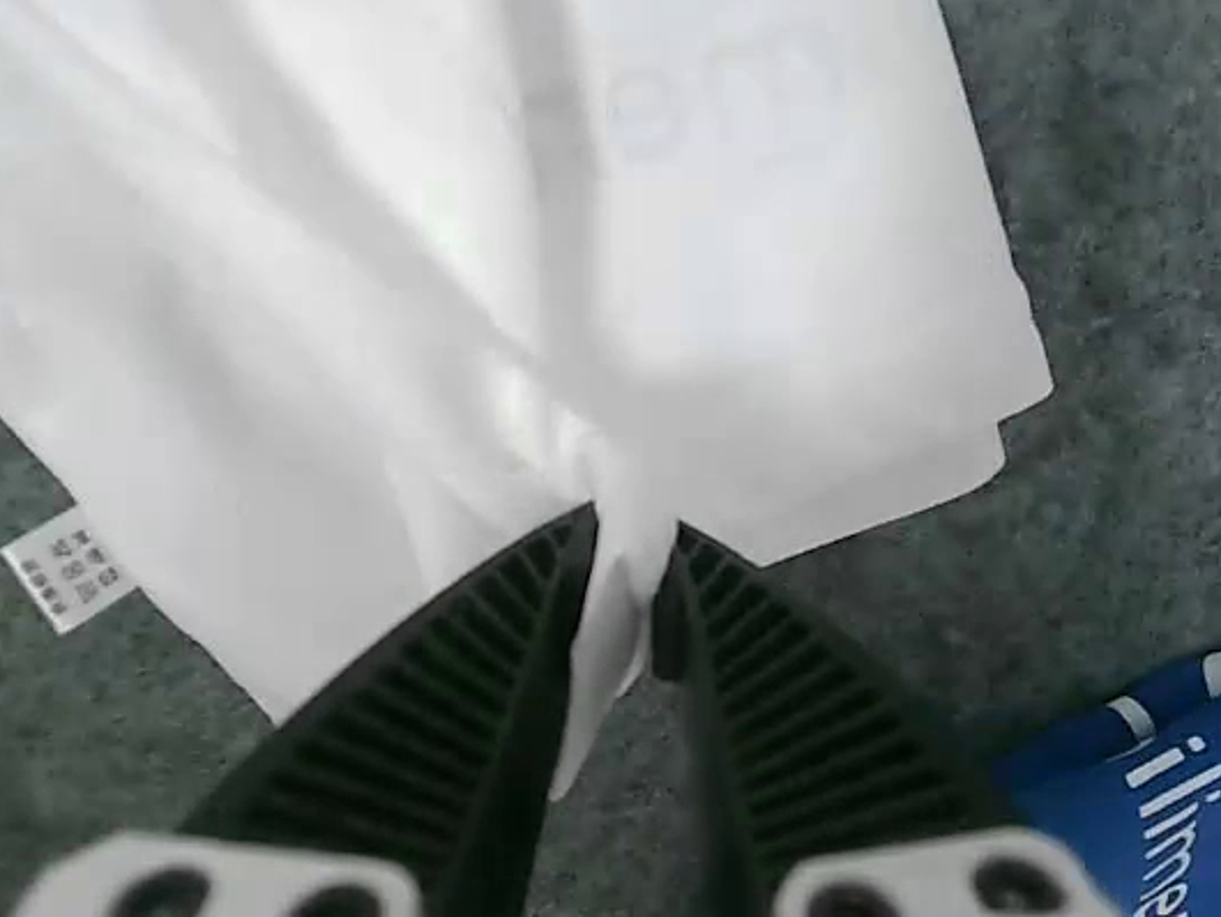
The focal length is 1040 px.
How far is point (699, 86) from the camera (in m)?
0.153
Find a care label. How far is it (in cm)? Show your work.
Pixel: (58, 574)
Opposite edges: (38, 525), (99, 612)
Span in the image = sqrt((99 - 38)**2 + (612 - 525)**2) = 106 px
Real span ~ 1.6 cm
Depth = focal length * real span / span in the image = 1040 * 1.6 / 106 = 15.7 cm
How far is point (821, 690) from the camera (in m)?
0.099
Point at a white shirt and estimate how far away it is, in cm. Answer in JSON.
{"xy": [521, 160], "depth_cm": 14.9}
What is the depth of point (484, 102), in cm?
14.6
